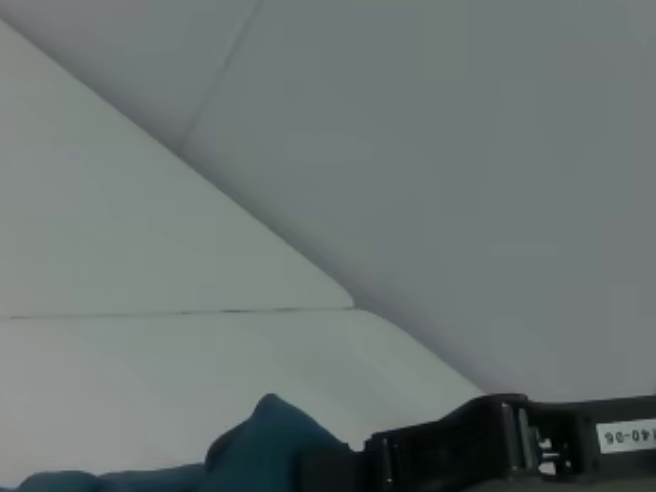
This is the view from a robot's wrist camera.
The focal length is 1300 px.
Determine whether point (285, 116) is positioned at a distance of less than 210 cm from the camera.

Yes

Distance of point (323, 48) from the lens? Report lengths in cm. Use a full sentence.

In camera coordinates, point (323, 48) has a depth of 92 cm.

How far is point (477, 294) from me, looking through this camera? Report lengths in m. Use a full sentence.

The distance between the lens and point (477, 294) is 0.87 m.

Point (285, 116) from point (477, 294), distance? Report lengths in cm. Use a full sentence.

The distance of point (285, 116) from point (477, 294) is about 19 cm.

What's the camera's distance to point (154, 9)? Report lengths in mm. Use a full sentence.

Point (154, 9) sits 980 mm from the camera.

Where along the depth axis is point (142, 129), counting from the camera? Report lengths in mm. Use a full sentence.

From the lens, point (142, 129) is about 976 mm away.

